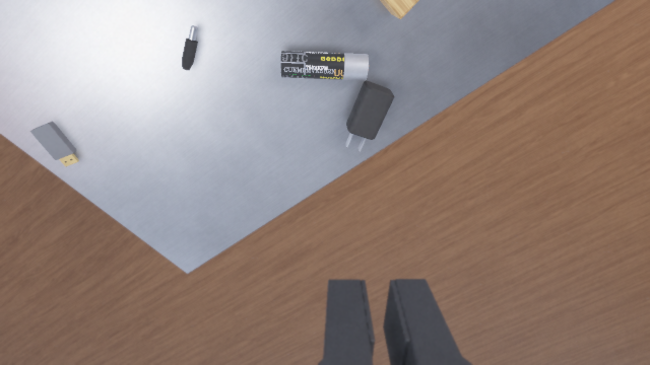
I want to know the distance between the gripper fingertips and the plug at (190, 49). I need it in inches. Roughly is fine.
10 inches
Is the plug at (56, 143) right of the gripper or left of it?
left
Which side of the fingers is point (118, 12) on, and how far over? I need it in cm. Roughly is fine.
17 centimeters to the left
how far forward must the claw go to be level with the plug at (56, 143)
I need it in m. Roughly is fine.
0.22 meters
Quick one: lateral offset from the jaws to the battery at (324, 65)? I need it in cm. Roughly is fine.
1 centimeter to the left
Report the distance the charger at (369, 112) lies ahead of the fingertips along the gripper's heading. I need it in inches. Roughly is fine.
8 inches
